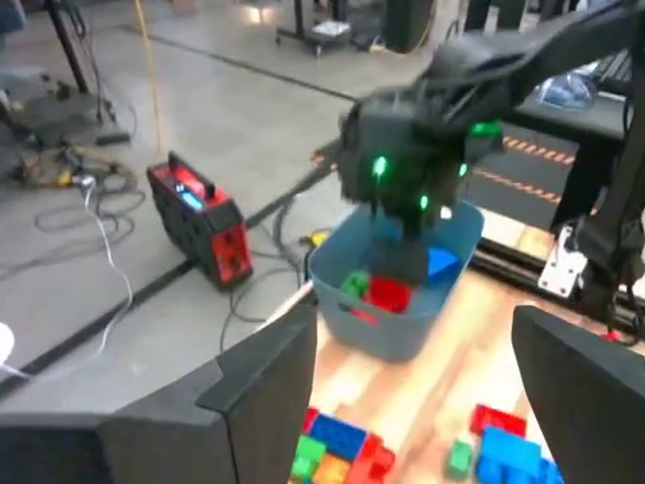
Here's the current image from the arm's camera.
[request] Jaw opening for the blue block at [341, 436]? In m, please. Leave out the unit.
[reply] 0.035
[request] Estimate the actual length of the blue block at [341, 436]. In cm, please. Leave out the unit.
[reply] 6.1
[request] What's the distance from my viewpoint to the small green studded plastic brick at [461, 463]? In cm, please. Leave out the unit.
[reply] 47.4
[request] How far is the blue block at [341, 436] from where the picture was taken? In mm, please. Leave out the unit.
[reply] 497
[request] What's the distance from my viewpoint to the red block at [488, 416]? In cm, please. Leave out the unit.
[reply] 52.5
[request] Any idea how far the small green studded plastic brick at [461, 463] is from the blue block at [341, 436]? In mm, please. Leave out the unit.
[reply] 136
